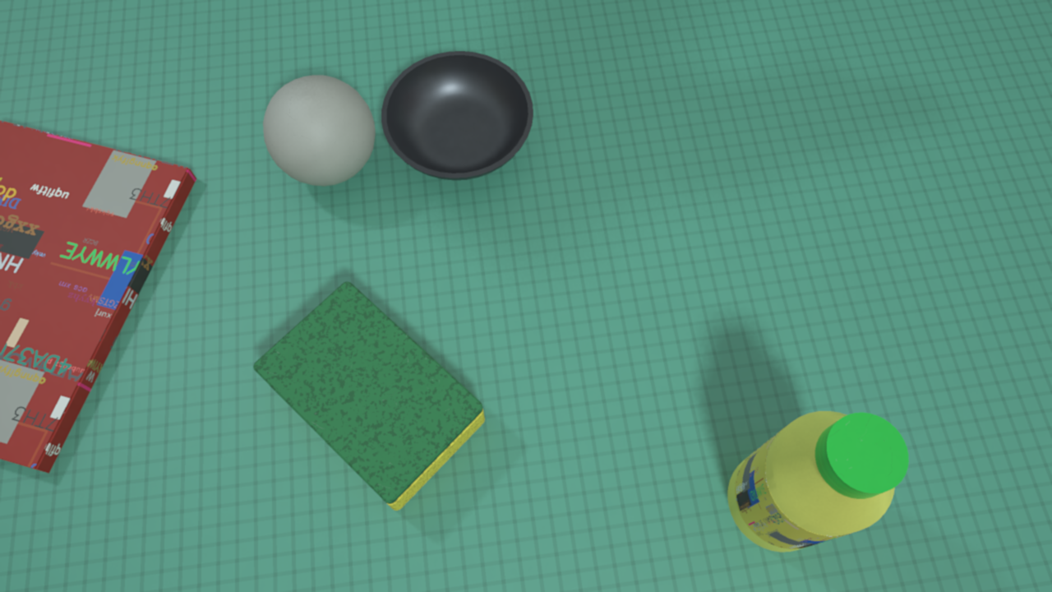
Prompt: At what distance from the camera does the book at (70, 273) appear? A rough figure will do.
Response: 17 in.

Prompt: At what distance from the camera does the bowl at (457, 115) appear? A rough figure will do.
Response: 19 in.

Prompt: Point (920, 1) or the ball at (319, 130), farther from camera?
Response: Point (920, 1).

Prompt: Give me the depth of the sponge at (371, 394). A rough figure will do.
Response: 16 in.

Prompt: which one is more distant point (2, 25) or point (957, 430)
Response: Point (2, 25).

